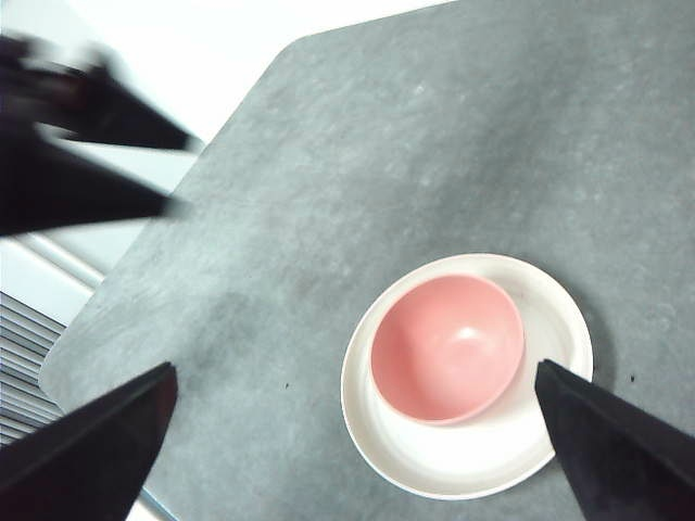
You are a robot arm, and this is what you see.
Prompt: Estimate the gripper-frame move that brings the fingertips to the plate at column 479, row 456.
1. left by 0.09 m, down by 0.19 m, forward by 0.17 m
2. left by 0.09 m, up by 0.19 m, forward by 0.17 m
3. right by 0.09 m, down by 0.19 m, forward by 0.17 m
4. right by 0.09 m, up by 0.19 m, forward by 0.17 m
Response: 3. right by 0.09 m, down by 0.19 m, forward by 0.17 m

Prompt: Estimate how far the bowl at column 447, row 347 sits to the left or right of the gripper tips.
1. left by 0.08 m
2. right by 0.08 m
Response: 2. right by 0.08 m

Prompt: Forward distance along the gripper's axis, fingertips to the bowl at column 447, row 347?
1. 0.09 m
2. 0.15 m
3. 0.25 m
Response: 3. 0.25 m

